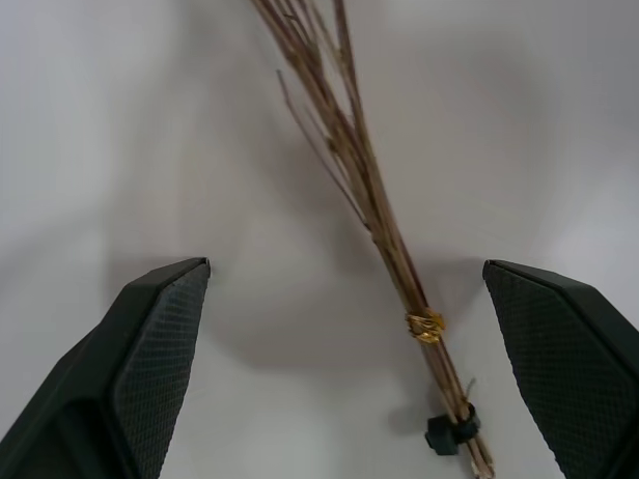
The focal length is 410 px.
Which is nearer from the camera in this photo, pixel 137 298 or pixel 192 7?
pixel 137 298

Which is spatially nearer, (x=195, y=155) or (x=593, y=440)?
(x=593, y=440)

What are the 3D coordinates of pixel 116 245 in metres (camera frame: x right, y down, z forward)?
(-0.055, 0.002, 0.111)

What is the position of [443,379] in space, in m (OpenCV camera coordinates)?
(0.032, 0.037, 0.106)

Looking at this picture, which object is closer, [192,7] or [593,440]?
[593,440]

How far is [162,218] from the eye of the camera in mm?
110

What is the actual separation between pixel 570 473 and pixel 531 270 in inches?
1.54

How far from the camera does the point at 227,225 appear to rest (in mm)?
110

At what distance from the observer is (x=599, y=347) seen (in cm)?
6.4

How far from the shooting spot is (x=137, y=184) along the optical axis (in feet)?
0.357

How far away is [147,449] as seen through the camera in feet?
0.217

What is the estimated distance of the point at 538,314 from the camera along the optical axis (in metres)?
0.080

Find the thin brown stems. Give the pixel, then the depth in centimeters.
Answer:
[374,203], 9.7 centimeters

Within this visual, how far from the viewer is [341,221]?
108 millimetres

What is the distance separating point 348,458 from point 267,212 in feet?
0.252

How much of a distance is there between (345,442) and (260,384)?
0.031 m

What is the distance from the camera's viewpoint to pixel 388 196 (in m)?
0.107
